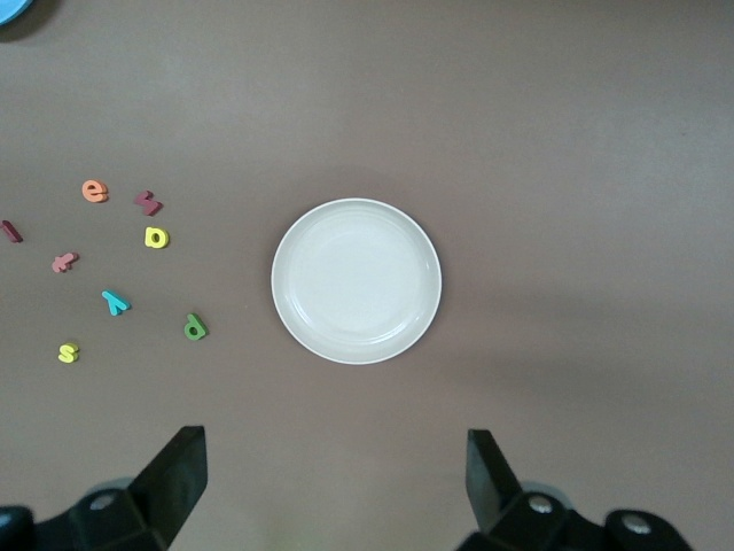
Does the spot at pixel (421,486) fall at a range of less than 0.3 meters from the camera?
nope
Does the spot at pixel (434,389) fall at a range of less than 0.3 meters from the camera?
nope
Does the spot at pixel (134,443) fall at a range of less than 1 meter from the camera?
yep
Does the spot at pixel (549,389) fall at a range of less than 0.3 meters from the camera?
nope
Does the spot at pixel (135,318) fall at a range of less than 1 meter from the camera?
yep
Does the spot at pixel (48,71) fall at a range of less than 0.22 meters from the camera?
nope
